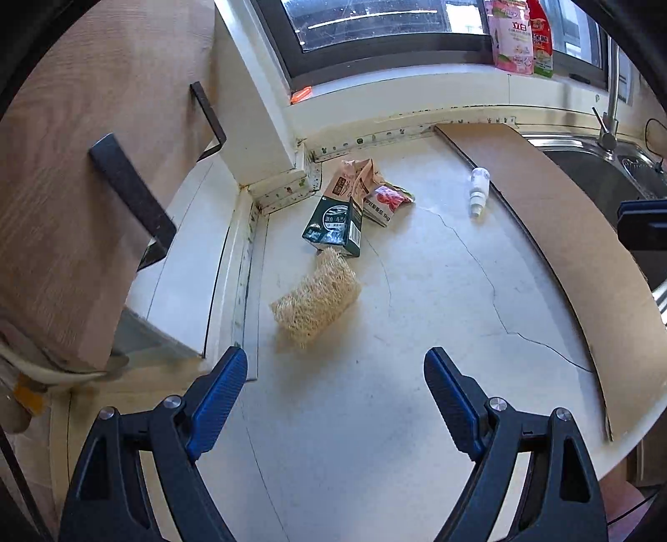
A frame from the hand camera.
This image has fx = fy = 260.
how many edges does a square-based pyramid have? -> Eight edges
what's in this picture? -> A wide-angle view of a cracked white kitchen counter with a few small items on it, a sink to the right, a window behind, and two blue-padded gripper fingers in front.
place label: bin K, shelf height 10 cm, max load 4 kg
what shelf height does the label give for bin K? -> The label gives a shelf height of 10 cm.
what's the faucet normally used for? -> Running water into the sink
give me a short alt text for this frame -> Gripper over a cluttered kitchen counter
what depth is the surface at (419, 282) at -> 22.9 cm
